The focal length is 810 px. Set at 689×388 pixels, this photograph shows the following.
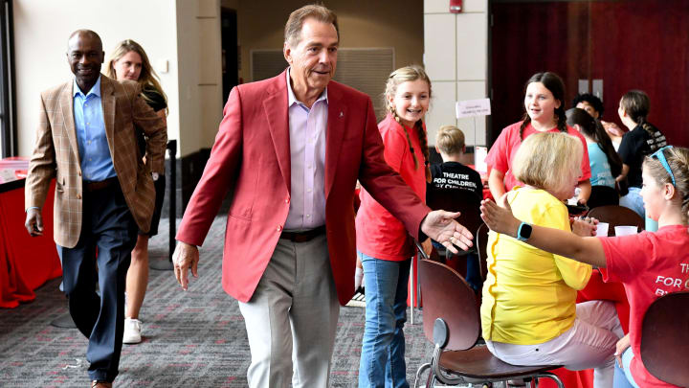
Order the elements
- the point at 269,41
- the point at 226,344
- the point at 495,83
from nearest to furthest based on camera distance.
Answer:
the point at 226,344 < the point at 495,83 < the point at 269,41

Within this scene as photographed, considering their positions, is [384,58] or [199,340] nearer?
[199,340]

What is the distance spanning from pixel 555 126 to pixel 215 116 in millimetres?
6365

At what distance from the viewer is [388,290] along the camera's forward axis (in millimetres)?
3316

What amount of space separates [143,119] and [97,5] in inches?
212

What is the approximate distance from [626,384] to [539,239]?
0.87 metres

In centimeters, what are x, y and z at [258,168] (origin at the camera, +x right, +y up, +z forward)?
(-27, 8, 258)

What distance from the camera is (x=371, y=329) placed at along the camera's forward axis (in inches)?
130

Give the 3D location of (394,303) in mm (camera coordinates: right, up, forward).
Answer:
(214, -464, 3449)

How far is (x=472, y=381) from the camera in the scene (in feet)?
8.96

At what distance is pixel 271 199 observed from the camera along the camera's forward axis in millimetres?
2574

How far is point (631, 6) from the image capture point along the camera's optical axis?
33.6ft

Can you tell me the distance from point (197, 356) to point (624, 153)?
3.78m

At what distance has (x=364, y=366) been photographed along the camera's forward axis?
330 cm

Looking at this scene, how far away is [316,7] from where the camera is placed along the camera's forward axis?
2543 millimetres

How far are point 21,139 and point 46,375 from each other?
5361 millimetres

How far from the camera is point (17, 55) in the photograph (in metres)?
8.89

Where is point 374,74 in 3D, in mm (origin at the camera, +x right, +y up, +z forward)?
(455, 1806, 12250)

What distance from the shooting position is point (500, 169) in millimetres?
4363

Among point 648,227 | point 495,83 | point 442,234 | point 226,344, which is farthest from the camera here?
point 495,83

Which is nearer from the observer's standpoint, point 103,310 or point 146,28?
point 103,310

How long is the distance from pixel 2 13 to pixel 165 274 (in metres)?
4.01

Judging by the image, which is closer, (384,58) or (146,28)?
(146,28)
